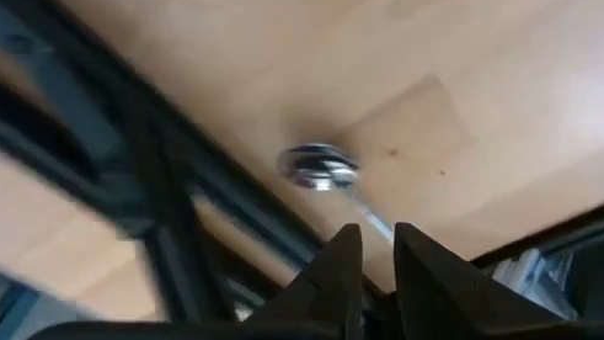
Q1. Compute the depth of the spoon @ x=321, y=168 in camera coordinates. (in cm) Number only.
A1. 22.1

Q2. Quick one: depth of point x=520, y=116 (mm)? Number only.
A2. 205

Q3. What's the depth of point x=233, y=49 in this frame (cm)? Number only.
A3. 18.8

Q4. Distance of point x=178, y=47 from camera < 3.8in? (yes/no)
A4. no

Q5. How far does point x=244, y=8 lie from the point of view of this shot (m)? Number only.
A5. 0.175

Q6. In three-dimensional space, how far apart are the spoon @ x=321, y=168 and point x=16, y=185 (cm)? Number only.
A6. 19.2

